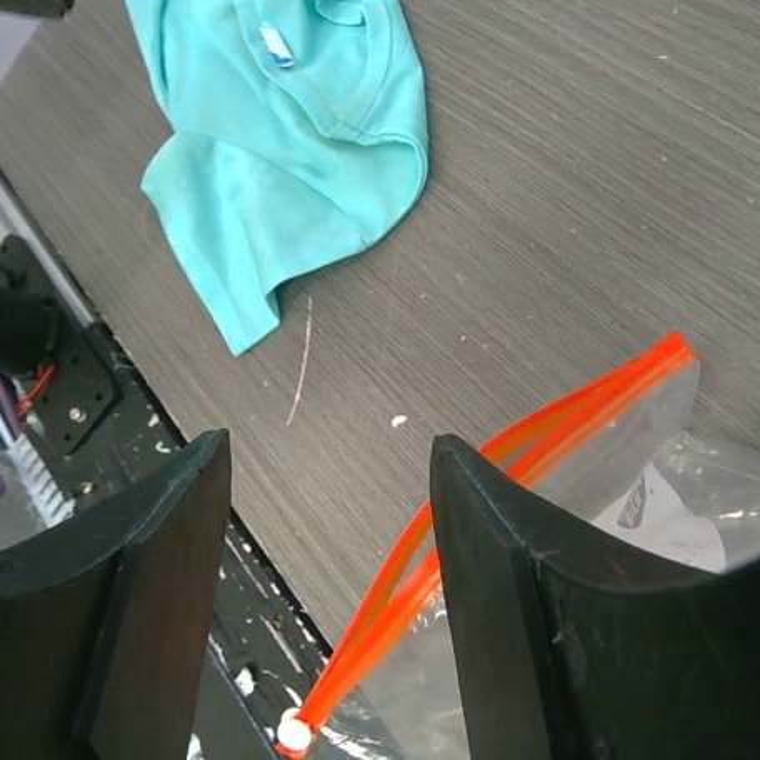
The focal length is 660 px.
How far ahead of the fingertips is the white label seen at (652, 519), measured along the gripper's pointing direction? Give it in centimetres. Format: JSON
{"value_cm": 3.0}

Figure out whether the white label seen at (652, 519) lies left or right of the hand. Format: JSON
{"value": "right"}

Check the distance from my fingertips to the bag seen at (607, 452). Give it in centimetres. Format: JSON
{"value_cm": 12.6}

